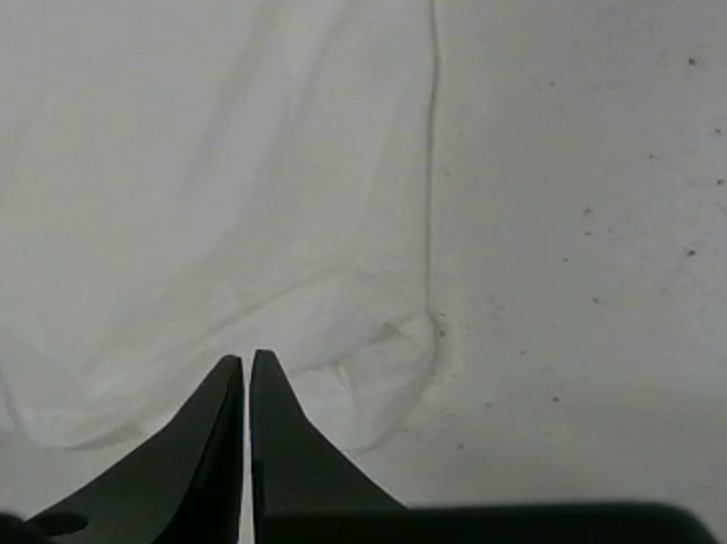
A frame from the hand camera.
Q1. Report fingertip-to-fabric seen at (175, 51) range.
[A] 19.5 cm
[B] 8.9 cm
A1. [A]

